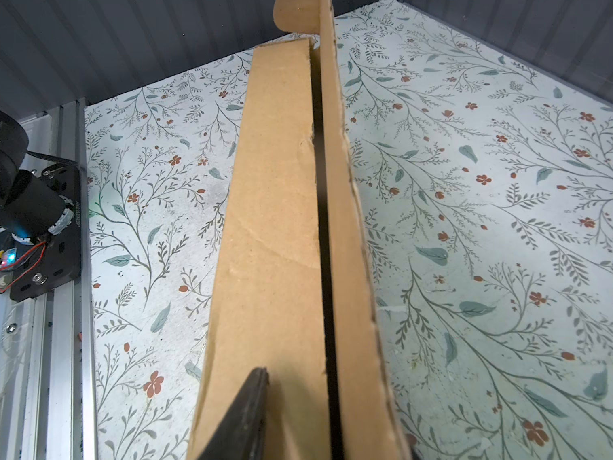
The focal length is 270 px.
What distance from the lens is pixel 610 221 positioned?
288mm

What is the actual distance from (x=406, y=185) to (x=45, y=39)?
0.635 m

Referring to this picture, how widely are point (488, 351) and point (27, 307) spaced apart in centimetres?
47.1

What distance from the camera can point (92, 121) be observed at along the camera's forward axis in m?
0.492

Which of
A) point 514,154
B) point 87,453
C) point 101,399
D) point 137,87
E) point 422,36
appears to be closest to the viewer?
point 87,453

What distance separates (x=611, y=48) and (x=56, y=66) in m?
0.900

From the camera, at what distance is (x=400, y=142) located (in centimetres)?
38.4

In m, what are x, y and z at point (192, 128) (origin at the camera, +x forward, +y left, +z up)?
(0.451, 0.187, 0.157)

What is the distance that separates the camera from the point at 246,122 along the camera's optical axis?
0.615ft

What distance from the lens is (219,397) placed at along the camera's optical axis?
0.100m

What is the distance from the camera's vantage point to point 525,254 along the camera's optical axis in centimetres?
27.9

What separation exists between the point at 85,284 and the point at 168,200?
0.130 m

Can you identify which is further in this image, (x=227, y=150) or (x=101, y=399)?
(x=227, y=150)

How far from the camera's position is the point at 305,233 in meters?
0.134

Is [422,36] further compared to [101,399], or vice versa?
[422,36]

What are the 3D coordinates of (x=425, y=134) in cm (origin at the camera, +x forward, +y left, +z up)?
(38.8, -17.1, 12.9)

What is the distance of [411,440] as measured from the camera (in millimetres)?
211

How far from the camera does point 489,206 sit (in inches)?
12.38

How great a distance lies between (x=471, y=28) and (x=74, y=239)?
2.543 ft

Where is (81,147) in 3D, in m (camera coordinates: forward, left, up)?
(0.460, 0.376, 0.129)

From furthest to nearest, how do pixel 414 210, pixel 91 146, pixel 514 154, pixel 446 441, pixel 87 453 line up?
pixel 91 146 > pixel 514 154 > pixel 414 210 > pixel 87 453 > pixel 446 441

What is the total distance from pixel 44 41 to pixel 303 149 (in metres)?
0.594

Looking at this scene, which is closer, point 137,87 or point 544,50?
point 544,50
